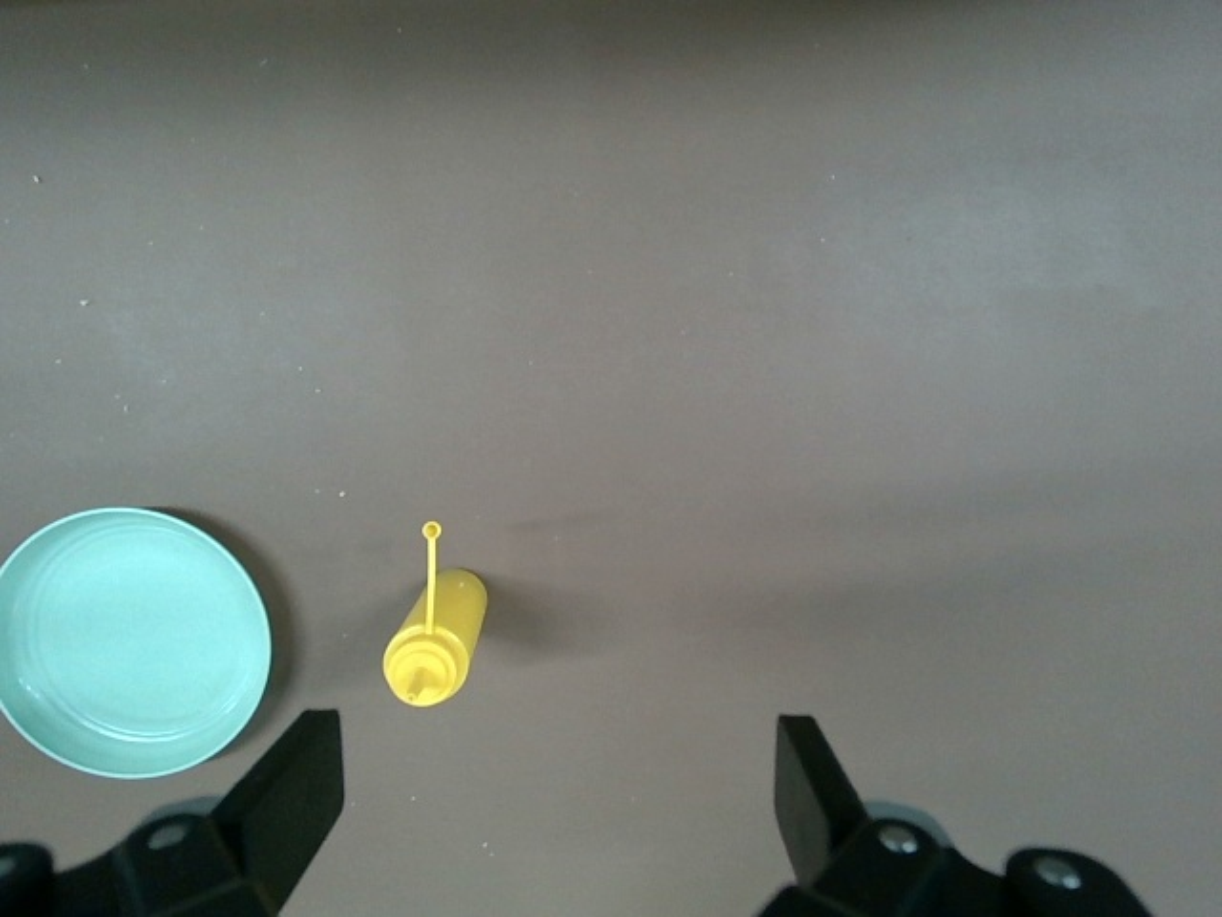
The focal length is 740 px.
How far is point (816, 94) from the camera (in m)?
0.53
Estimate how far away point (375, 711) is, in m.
0.56
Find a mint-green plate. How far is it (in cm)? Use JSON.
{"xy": [134, 621], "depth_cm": 53.8}
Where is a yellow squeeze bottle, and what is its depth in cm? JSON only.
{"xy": [426, 663], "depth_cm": 40.5}
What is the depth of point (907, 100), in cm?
53.6
